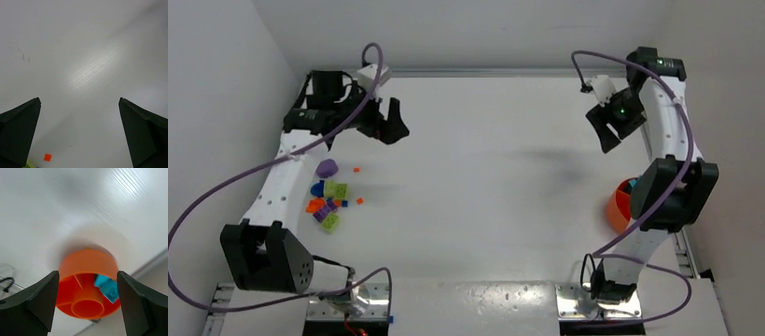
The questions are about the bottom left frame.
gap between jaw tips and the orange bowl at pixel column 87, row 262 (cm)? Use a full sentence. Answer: Distance from the claw tips to the orange bowl at pixel column 87, row 262 is estimated at 14.0 cm.
